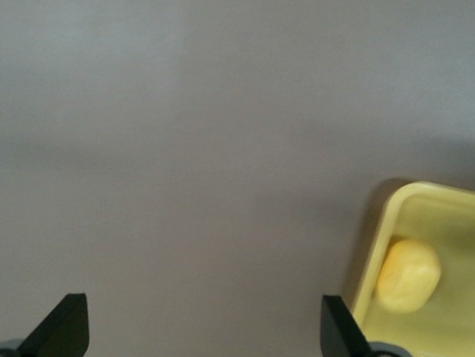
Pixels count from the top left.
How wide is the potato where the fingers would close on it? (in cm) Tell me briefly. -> 6.3 centimetres or so.
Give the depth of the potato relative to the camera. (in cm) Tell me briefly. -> I'd say 45.0 centimetres.
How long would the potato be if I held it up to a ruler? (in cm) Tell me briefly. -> Best guess, 9.0 centimetres.
